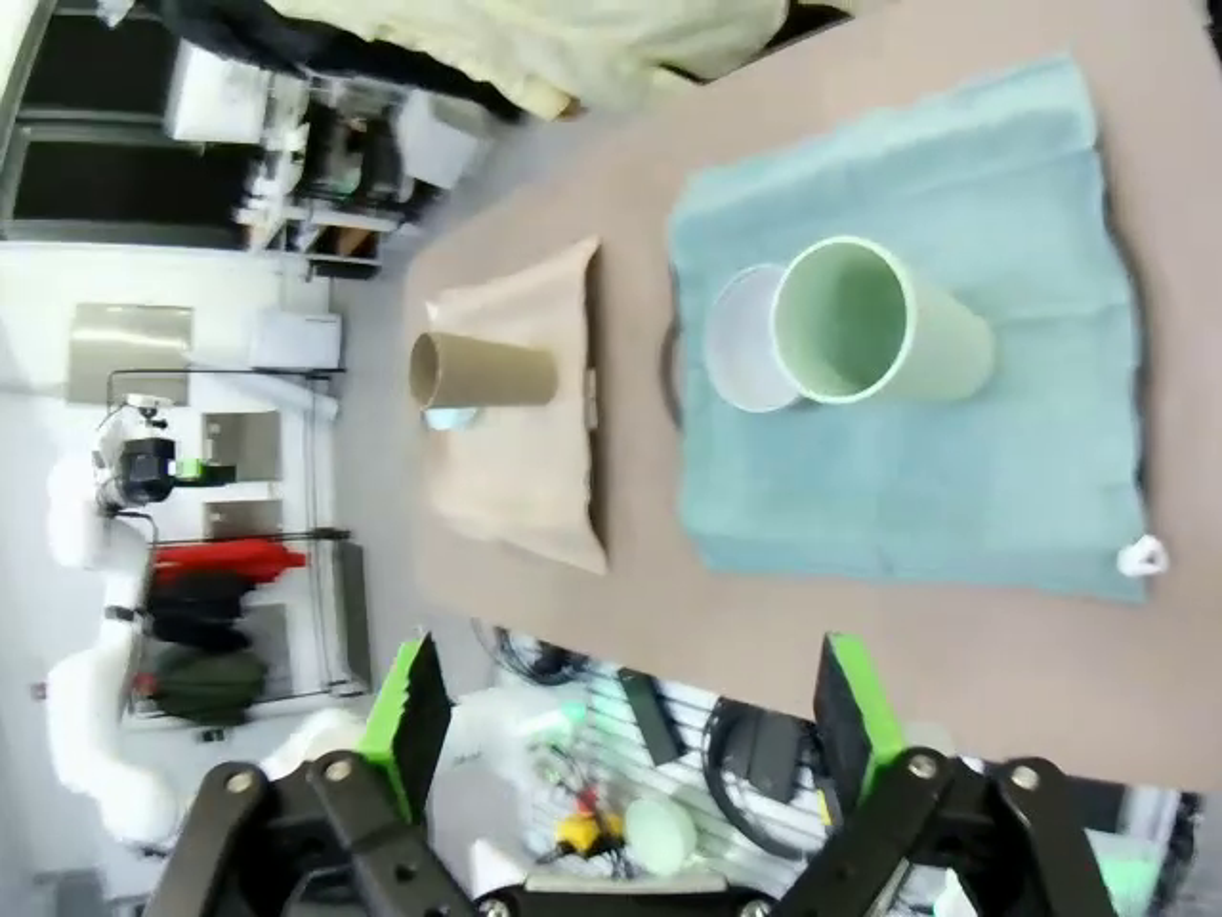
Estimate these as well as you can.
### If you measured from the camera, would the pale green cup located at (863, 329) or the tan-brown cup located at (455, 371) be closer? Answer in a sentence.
Looking at the pale green cup located at (863, 329) and the tan-brown cup located at (455, 371), the camera sits closer to the pale green cup.

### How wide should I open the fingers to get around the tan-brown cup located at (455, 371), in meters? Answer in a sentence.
The width across the tan-brown cup located at (455, 371) works out to 0.071 m.

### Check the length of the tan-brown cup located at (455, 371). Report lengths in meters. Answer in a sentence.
At its longest, the tan-brown cup located at (455, 371) measures roughly 0.168 m.

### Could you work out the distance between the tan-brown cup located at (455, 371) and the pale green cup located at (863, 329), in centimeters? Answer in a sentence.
The 3D distance between the tan-brown cup located at (455, 371) and the pale green cup located at (863, 329) comes to 43.9 cm.

